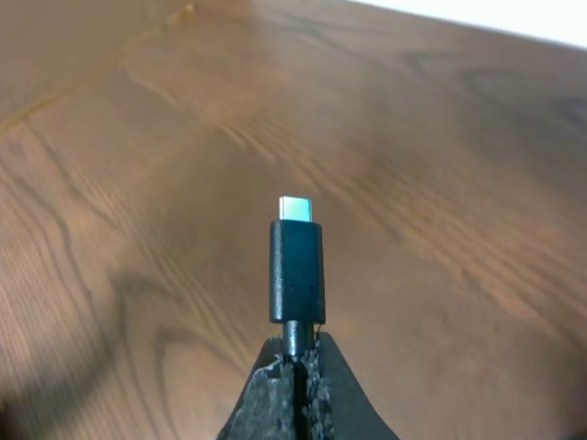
When pixel (77, 229) and pixel (284, 309) are compared by distance to the camera, the closer is pixel (284, 309).
The depth of the connector seen at (297, 274) is 92 millimeters.
In camera coordinates, pixel (296, 352) has a depth of 83 millimeters.
Along the camera's viewing axis, pixel (401, 200) is 422 millimeters out.
The distance from the camera to pixel (550, 87) is 468 millimeters.
